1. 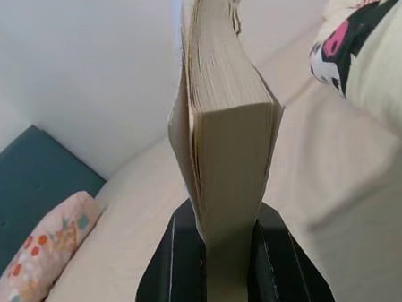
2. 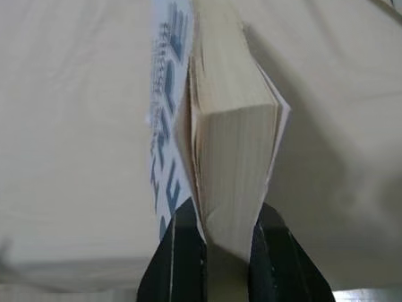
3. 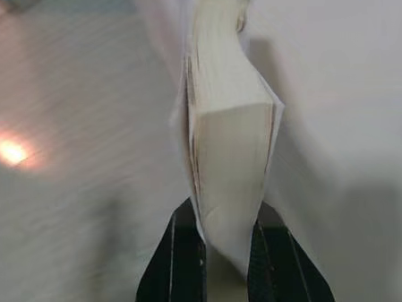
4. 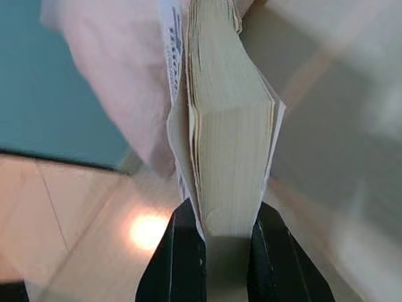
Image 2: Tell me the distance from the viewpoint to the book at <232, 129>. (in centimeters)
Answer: 7.6 centimeters.
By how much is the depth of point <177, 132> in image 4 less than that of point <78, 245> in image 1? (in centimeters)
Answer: 114.0 centimeters.
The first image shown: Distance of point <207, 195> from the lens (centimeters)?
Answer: 7.1 centimeters.
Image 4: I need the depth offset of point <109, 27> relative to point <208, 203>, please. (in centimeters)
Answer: 21.5 centimeters.
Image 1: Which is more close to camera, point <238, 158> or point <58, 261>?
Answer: Point <238, 158>.
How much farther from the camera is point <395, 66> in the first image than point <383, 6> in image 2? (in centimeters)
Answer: 4.1 centimeters.
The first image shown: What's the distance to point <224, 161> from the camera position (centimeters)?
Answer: 6.9 centimeters.
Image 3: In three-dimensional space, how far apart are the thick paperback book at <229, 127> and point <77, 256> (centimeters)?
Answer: 85.1 centimeters.
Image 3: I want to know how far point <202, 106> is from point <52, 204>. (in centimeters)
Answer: 91.7 centimeters.
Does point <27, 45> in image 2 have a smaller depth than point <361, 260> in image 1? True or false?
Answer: False.
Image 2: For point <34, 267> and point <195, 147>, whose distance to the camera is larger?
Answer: Point <34, 267>.
